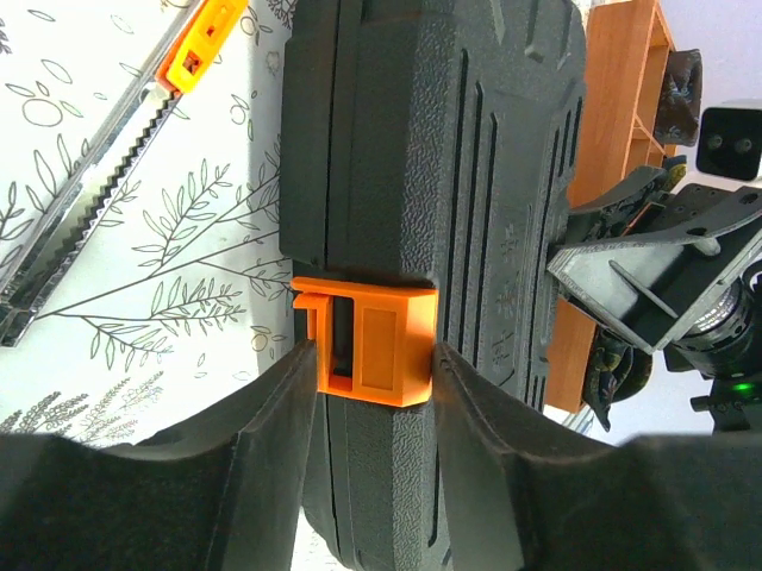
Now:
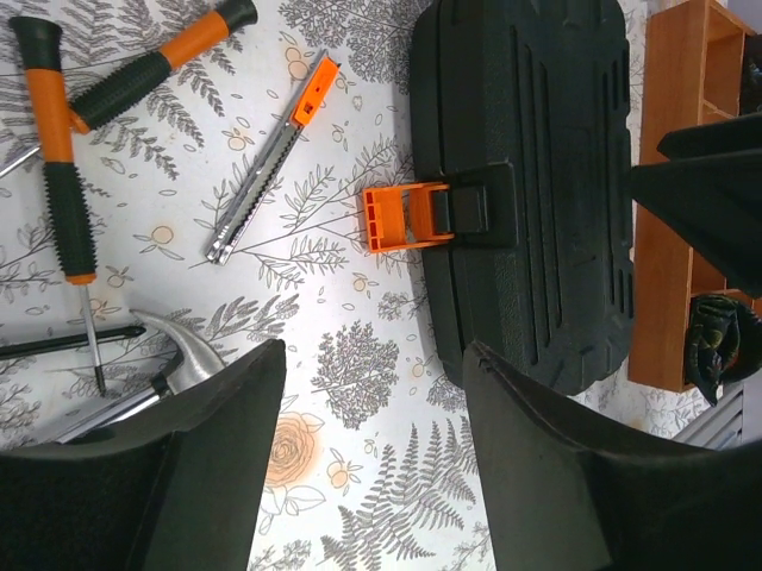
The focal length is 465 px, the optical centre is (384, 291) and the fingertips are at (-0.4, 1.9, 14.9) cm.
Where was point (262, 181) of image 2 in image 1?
[98, 188]
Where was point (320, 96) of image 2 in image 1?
[215, 45]
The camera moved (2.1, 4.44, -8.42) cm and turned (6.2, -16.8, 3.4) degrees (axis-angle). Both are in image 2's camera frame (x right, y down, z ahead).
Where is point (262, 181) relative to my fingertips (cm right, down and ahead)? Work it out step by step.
Match in image 1: (98, 188)
Lens distortion: small
With the camera's turn undone = (98, 188) rotated by (-6.2, 16.8, -3.4) degrees = (261, 260)
Shift in y = 260 - 181 = 79 px
Pixels from centre = 260 - 291 = -31 px
Depth = (focal length × move down - pixels from centre × move ahead) / shift = (465 × 4.44 - (-31) × (-8.42)) / 79 = (2064.6 - 261.02) / 79 = 1803.58 / 79 = 22.8 cm
Right of the camera = (x - centre x) × depth / focal length = (262 - 384) × 22.8 / 465 = -6.0 cm
Down from the camera = (y - centre y) × depth / focal length = (181 - 291) × 22.8 / 465 = -5.4 cm
From the fingertips = (right, down, depth) - fingertips = (-6.0, -5.4, 22.8) - (-0.4, 1.9, 14.9) = (-5.6, -7.3, 7.9) cm
Would the fingertips close on that exact spot? no
